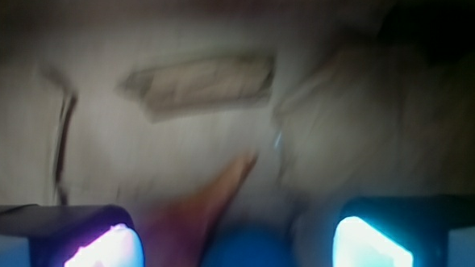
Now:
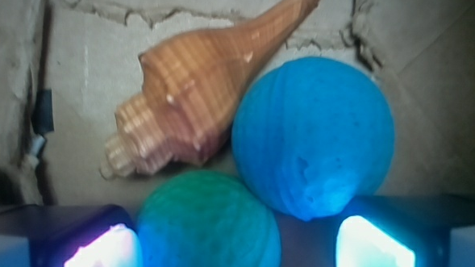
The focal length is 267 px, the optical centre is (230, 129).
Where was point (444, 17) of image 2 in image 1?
[359, 157]
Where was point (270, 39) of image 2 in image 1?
[219, 205]
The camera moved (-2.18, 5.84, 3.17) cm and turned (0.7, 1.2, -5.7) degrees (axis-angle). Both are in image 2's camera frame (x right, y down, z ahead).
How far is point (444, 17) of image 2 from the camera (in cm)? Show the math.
Match in image 1: (359, 157)
Lens distortion: too large to triangulate
Depth ≈ 8.6 cm
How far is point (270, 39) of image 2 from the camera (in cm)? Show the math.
Match in image 1: (219, 205)
Lens distortion: small
With the camera's turn undone = (219, 205) rotated by (-0.7, -1.2, 5.7) degrees = (206, 207)
Parallax in y = 207 − 39 = 168 px
Pixels from centre = 207 − 129 = 78 px
Depth = (focal length × move down − pixels from centre × move ahead) / parallax = (267 × 5.84 − 78 × 3.17) / 168 = (1559.28 − 247.26) / 168 = 1312.02 / 168 = 7.8 cm
